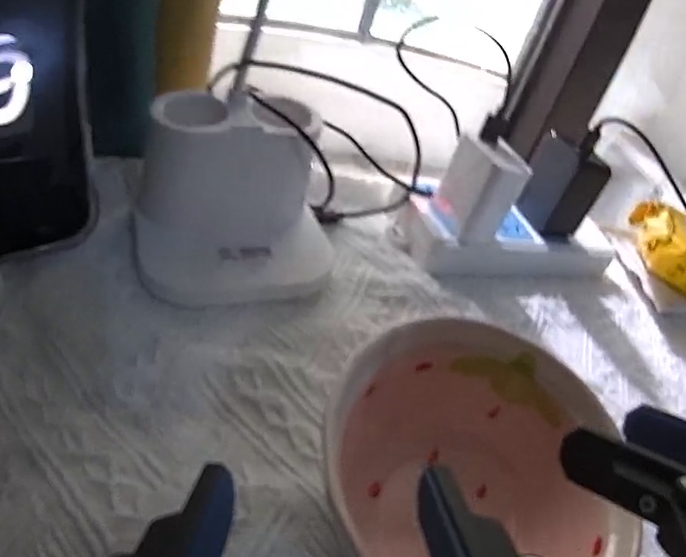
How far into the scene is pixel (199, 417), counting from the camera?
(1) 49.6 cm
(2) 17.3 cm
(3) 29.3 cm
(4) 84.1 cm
2

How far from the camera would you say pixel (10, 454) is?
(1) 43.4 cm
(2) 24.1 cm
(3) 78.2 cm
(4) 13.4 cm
4

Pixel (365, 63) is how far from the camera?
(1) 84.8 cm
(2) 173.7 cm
2

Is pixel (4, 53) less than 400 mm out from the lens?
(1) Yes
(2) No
1

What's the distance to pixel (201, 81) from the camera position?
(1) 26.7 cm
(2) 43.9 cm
1

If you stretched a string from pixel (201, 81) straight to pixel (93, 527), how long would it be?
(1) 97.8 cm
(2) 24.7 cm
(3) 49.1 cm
2

